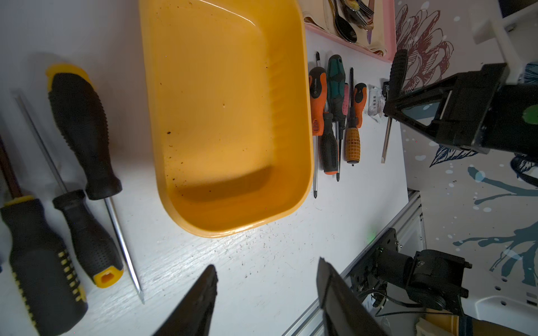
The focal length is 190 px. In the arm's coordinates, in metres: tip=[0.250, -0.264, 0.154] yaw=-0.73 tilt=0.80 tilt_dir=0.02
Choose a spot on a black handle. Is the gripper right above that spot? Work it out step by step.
Black handle: at (75, 103)
Spot straight below the gripper: (214, 234)
Gap right in the image ≈ -0.088 m
Gap up in the image ≈ 0.093 m
Image right, in the arm's axes = (cos(yaw), sin(yaw)) = (cos(-0.73), sin(-0.73)) = (0.745, -0.667)
Image up, in the arm's axes = (-sin(yaw), cos(yaw)) = (0.667, 0.745)
Move = gap right * image right + gap up * image up = -0.088 * (0.745, -0.667) + 0.093 * (0.667, 0.745) = (-0.004, 0.128) m
Goal = tip + move = (0.250, -0.264) + (-0.004, 0.128) = (0.246, -0.136) m
Length of the move = sqrt((-0.004)^2 + 0.128^2) = 0.128 m
Lined up (within 0.02 m)? 0.128 >= 0.02, so no
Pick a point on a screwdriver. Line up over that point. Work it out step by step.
Screwdriver: at (51, 289)
Spot straight below the gripper: (214, 234)
Gap right in the image ≈ -0.097 m
Gap up in the image ≈ -0.028 m
Image right, in the arm's axes = (cos(yaw), sin(yaw)) = (cos(-0.73), sin(-0.73)) = (0.745, -0.667)
Image up, in the arm's axes = (-sin(yaw), cos(yaw)) = (0.667, 0.745)
Move = gap right * image right + gap up * image up = -0.097 * (0.745, -0.667) + (-0.028) * (0.667, 0.745) = (-0.091, 0.044) m
Goal = tip + move = (0.250, -0.264) + (-0.091, 0.044) = (0.159, -0.220) m
Length of the move = sqrt((-0.091)^2 + 0.044^2) = 0.101 m
Lined up to begin with (within 0.02 m)? 0.101 >= 0.02, so no
